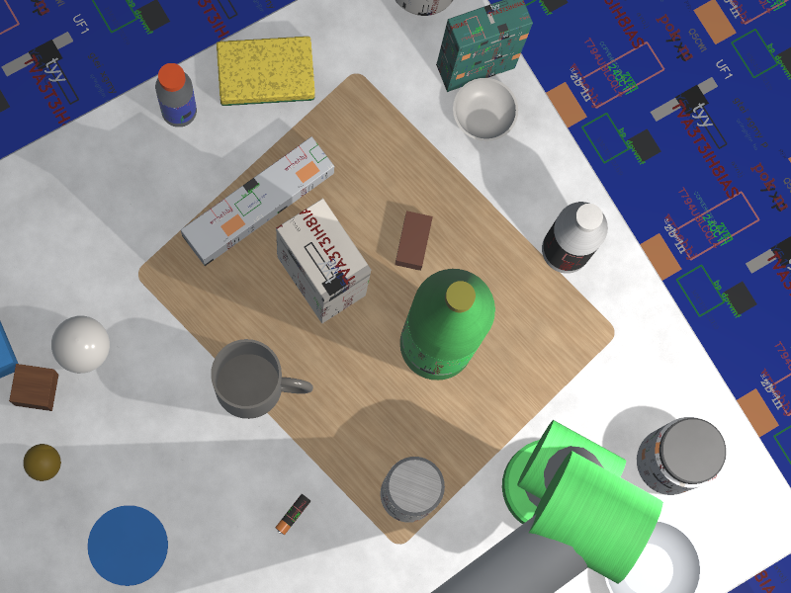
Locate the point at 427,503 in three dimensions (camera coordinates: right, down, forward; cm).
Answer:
(3.5, 22.8, 196.4)

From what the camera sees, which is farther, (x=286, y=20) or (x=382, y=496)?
(x=286, y=20)

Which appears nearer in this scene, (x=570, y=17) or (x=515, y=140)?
(x=515, y=140)

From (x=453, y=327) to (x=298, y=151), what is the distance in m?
0.38

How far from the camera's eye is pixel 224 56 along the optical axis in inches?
84.46

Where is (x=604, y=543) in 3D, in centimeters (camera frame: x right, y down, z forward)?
(17.5, 20.7, 149.4)

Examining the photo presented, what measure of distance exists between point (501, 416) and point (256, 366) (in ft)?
0.97

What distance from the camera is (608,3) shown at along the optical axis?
124.45 inches

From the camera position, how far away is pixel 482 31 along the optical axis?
2020 millimetres

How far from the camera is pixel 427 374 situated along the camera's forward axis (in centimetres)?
207.8

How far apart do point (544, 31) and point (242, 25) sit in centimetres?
53.0

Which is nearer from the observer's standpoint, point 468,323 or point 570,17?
point 468,323

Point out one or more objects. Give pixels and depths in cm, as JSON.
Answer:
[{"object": "block", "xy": [34, 387], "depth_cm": 204.1}, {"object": "bottle", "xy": [574, 237], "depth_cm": 201.0}]

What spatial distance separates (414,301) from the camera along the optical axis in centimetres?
189.0

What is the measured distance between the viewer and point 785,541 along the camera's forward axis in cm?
210.2

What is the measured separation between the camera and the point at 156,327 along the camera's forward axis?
2107 millimetres

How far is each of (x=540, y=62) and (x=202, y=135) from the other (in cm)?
111.7

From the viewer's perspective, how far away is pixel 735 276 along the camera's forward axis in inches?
121.35
